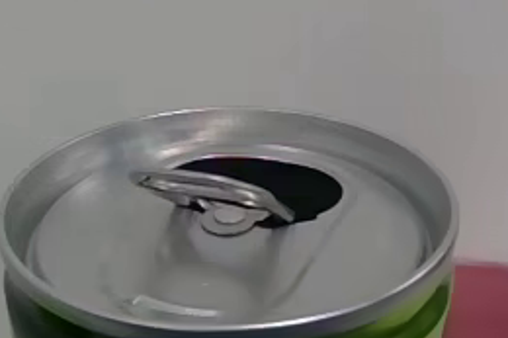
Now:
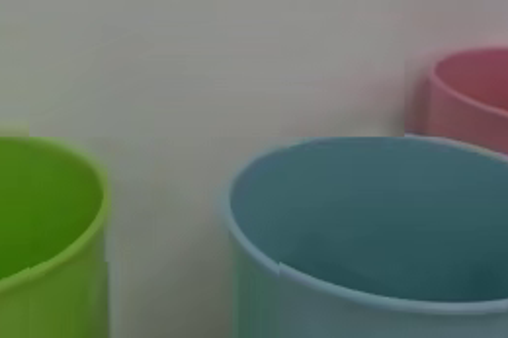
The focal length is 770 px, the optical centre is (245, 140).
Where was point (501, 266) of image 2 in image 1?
out of view
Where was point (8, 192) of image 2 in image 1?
out of view
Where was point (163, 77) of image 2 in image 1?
out of view
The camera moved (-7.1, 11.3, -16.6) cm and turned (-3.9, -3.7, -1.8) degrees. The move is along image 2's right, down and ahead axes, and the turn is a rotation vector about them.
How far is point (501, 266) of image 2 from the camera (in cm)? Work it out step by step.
In image 1: out of view, so can't triangulate
Depth by eye ≈ 39.2 cm
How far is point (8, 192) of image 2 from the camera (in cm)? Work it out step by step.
In image 1: out of view, so can't triangulate
Depth by eye ≈ 41.2 cm
